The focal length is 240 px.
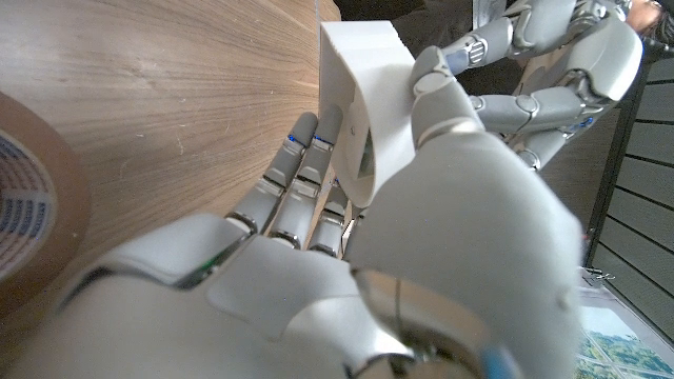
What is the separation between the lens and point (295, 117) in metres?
0.476

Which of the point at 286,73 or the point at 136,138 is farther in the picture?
the point at 286,73

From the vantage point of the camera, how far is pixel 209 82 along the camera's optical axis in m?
0.274

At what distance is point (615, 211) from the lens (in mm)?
2252

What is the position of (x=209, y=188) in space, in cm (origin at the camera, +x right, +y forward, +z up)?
(-15.7, 28.0, 1.0)

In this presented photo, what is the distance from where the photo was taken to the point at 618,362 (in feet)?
2.514

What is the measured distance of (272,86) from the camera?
395 millimetres

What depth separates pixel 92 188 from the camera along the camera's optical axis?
0.583 ft

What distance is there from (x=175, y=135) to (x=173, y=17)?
0.105m

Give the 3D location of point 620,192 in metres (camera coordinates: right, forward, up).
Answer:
(2.629, 2.216, 0.051)

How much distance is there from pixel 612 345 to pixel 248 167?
1309mm

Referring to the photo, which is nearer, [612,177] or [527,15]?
[527,15]

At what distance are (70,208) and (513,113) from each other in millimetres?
253

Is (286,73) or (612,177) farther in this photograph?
(612,177)

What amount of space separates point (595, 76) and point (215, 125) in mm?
335

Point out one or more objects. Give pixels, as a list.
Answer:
- tape roll (25,211)
- timer (362,85)

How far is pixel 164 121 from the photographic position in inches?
8.94

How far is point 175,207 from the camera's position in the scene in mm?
240
